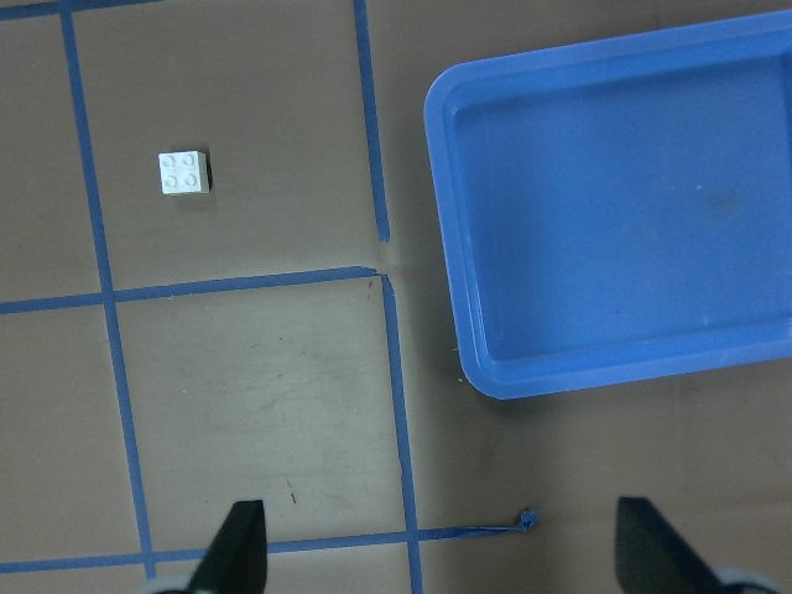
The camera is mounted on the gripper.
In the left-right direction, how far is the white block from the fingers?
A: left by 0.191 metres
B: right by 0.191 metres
A: left by 0.191 metres
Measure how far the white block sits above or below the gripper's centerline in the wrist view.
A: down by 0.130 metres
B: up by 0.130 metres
B: up by 0.130 metres
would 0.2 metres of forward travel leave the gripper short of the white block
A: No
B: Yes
B: Yes
